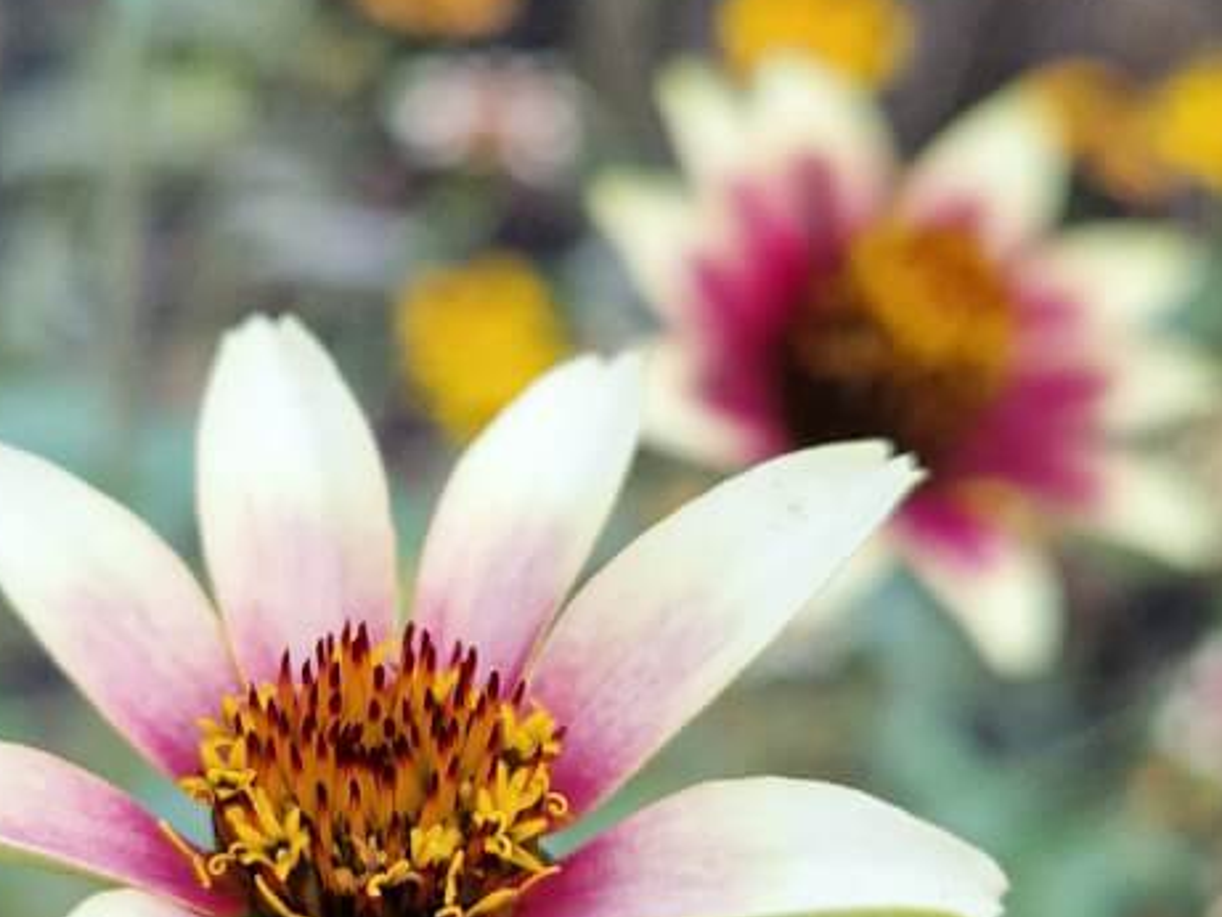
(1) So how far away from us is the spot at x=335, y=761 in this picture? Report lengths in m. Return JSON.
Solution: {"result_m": 0.149}
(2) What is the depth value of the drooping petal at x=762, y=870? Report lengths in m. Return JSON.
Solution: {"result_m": 0.137}
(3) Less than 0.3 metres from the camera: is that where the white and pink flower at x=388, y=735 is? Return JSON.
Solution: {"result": true}
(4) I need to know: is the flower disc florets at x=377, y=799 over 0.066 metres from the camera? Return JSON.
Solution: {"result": true}
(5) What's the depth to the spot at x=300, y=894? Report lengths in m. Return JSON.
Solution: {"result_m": 0.151}
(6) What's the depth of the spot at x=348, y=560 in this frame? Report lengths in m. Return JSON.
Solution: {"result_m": 0.158}
